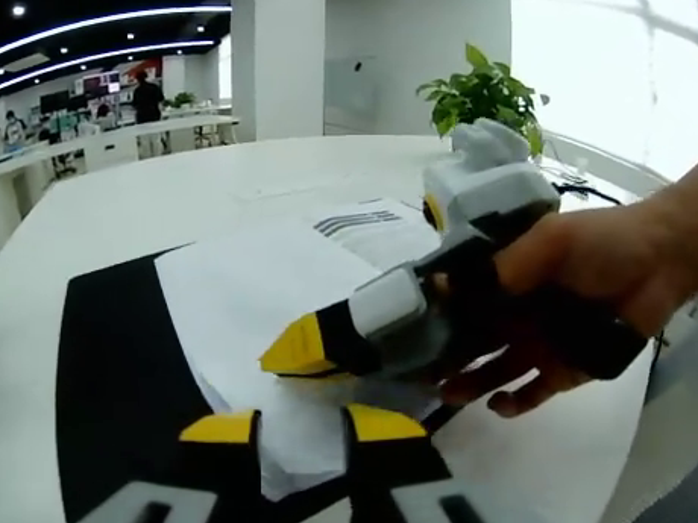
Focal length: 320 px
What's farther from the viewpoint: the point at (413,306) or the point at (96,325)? the point at (96,325)
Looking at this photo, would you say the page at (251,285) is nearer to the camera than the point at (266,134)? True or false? true
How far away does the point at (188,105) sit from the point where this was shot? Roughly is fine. 4369 mm
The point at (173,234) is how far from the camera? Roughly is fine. 368 mm
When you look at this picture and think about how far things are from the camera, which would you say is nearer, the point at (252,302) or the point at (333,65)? the point at (252,302)
